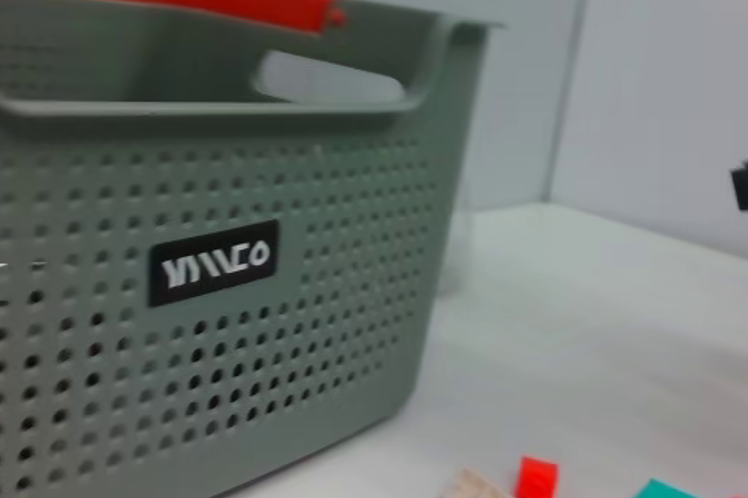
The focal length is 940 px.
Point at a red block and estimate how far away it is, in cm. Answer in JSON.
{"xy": [535, 477], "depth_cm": 40.1}
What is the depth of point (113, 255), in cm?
29.0
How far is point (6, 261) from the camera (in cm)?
26.6
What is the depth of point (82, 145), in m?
0.272
